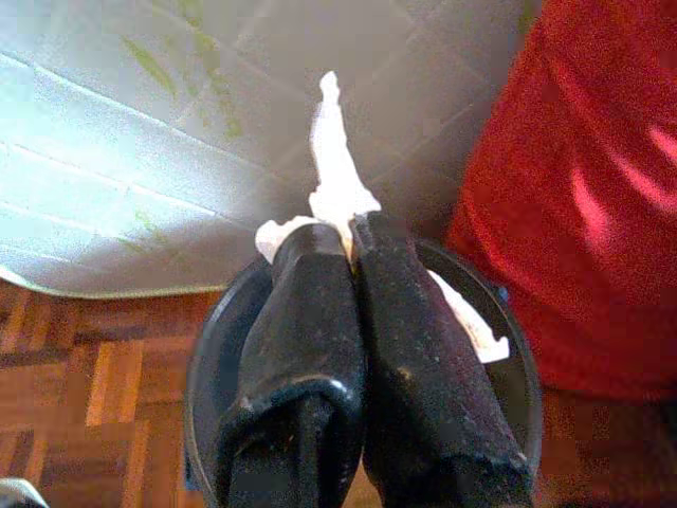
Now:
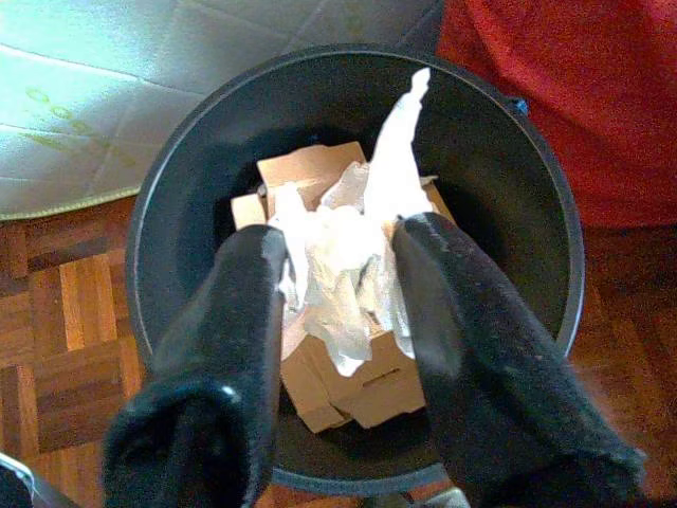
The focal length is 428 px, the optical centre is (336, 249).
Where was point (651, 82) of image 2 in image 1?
[600, 289]
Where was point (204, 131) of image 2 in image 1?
[262, 269]
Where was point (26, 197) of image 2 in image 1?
[95, 282]
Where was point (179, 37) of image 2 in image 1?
[255, 193]
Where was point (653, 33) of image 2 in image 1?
[595, 260]
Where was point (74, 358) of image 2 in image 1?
[89, 433]
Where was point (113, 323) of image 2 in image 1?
[133, 406]
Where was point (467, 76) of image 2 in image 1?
[463, 263]
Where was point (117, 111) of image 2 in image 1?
[193, 233]
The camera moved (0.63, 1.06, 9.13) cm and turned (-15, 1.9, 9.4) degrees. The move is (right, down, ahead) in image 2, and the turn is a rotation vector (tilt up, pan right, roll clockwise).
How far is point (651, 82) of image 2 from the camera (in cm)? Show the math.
Match in image 1: (600, 289)
Lens distortion: small
With the camera's turn undone = (600, 289) rotated by (15, -1.9, -9.4) degrees = (580, 134)
Shift in x = 580 − 651 = -71 px
Pixels from centre = 580 − 336 = 244 px
Depth = (focal length × move right − pixels from centre × move ahead) ÷ shift = (428 × 0.63 − 244 × 9.13) ÷ (-71) = (269.64 − 2227.72) ÷ (-71) = -1958.08 ÷ (-71) = 27.6 cm
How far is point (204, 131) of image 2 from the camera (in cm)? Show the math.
Match in image 1: (262, 269)
Lens distortion: small
With the camera's turn undone = (262, 269) rotated by (15, -1.9, -9.4) degrees = (241, 169)
Shift in y = 169 − 131 = 38 px
Pixels from centre = 169 − 249 = -80 px
Depth = (focal length × move down − pixels from centre × move ahead) ÷ shift = (428 × 1.06 − (-80) × 9.13) ÷ 38 = (453.68 − (-730.4)) ÷ 38 = 1184.08 ÷ 38 = 31.2 cm
